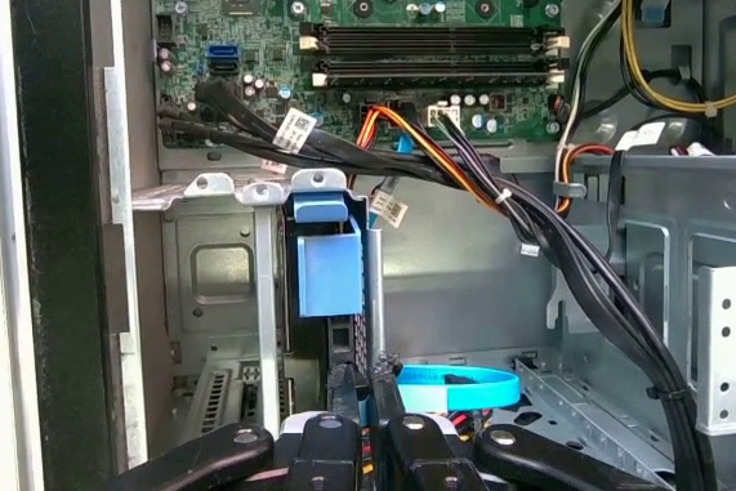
1. Would a 1 cm slot accommodate the blue bracket at [329, 259] widthwise?
No.
2. Can you tell how far the blue bracket at [329, 259] is from the camera (cm)? Answer in a sentence.
From the look of it, the blue bracket at [329, 259] is 16.5 cm from the camera.
